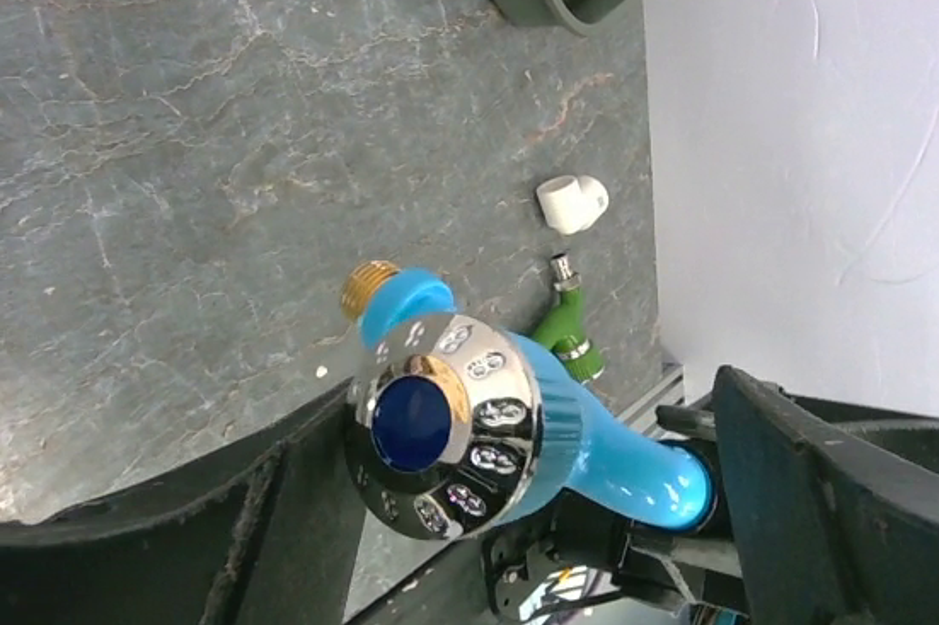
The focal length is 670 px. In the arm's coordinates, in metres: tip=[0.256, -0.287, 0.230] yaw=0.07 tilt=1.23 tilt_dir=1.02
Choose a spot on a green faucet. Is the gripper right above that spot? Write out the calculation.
Green faucet: pixel (558, 334)
Spot straight below the gripper: (80, 350)
Offset right in the picture ≈ 0.330 m
Offset up in the picture ≈ -0.009 m (as if seen from straight overhead; perspective puts the point's pixel above the landing spot)
Picture right, in the arm's axes = (cos(yaw), sin(yaw)) = (cos(0.07), sin(0.07)) = (0.998, 0.070)
Picture up, in the arm's axes = (-sin(yaw), cos(yaw)) = (-0.070, 0.998)
Move = offset right × picture right + offset up × picture up = 0.330 × (0.998, 0.070) + (-0.009) × (-0.070, 0.998) = (0.330, 0.014) m
Target = tip + move = (0.256, -0.287) + (0.330, 0.014) = (0.586, -0.273) m
Distance to move = √(0.330² + 0.014²) = 0.330 m
Lined up (within 0.02 m)? 0.330 ≥ 0.02, so no
